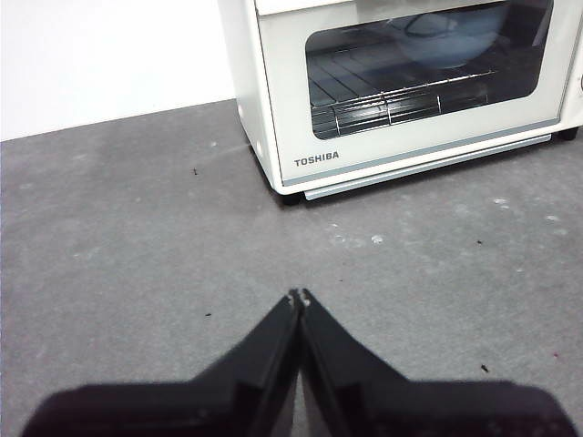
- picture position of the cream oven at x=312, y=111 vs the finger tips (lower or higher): higher
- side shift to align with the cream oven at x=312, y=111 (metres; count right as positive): 0.011
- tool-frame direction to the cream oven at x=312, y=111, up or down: up
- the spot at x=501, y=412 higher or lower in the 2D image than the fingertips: lower
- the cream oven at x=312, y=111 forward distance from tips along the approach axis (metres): 0.254
